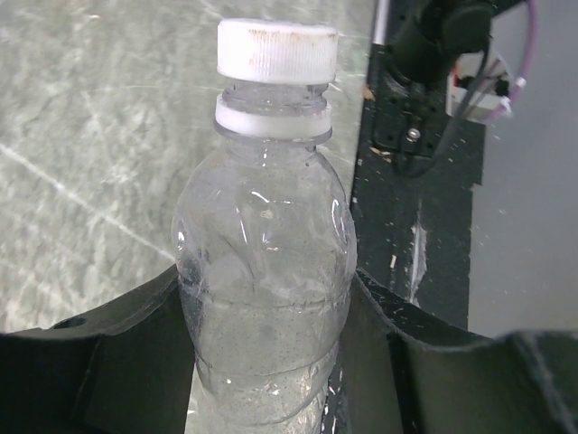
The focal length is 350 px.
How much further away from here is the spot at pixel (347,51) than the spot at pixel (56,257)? About 7.1 centimeters
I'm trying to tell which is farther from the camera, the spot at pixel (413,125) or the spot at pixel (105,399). The spot at pixel (413,125)
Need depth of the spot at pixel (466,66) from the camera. About 36.1 centimeters
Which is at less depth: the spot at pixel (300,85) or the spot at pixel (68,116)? The spot at pixel (300,85)
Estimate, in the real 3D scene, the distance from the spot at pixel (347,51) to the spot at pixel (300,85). About 32.3 centimeters
